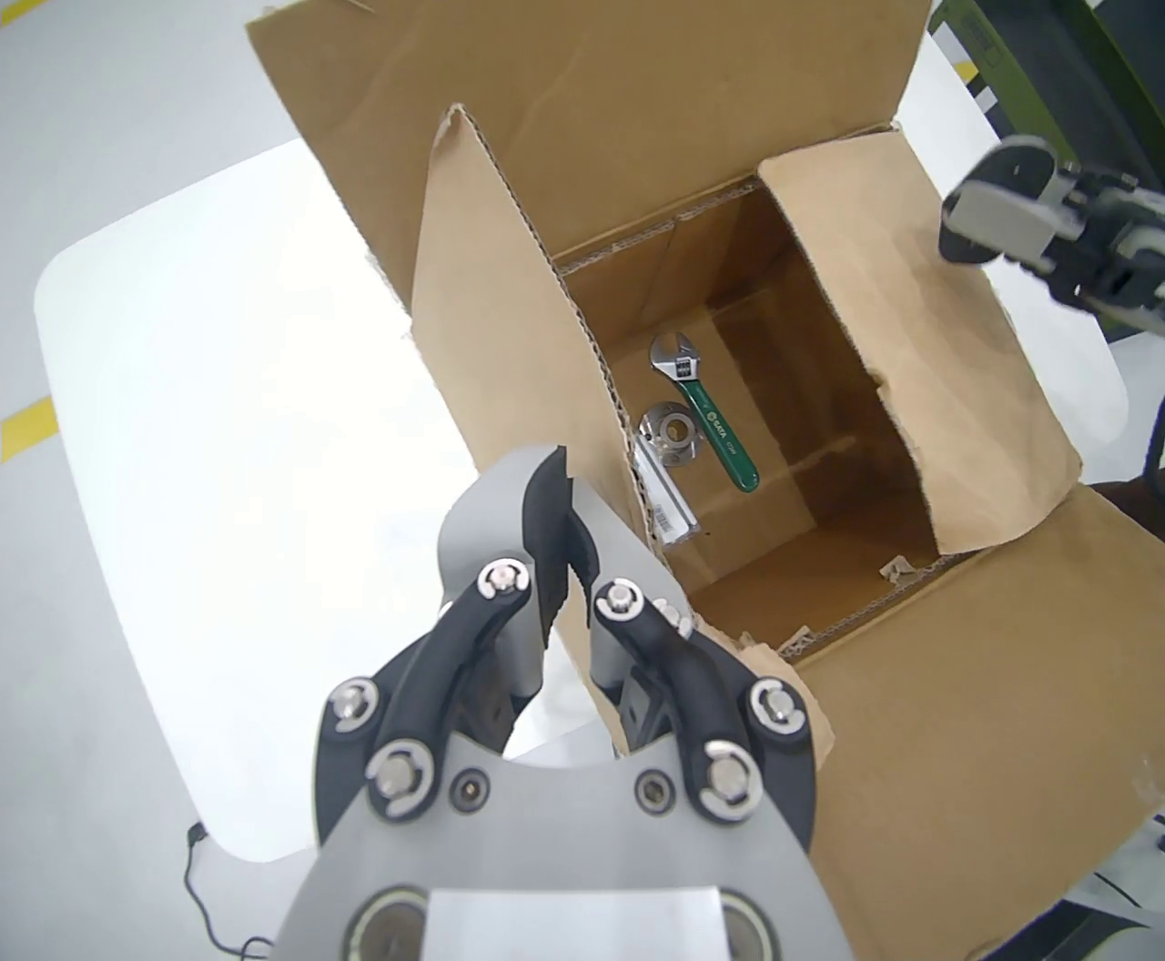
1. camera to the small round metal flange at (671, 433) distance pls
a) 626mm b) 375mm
b
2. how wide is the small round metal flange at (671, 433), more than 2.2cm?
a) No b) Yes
b
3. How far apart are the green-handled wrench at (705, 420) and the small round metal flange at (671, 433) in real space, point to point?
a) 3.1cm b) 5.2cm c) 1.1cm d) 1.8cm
a
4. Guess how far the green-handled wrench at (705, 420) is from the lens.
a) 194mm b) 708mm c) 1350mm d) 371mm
d
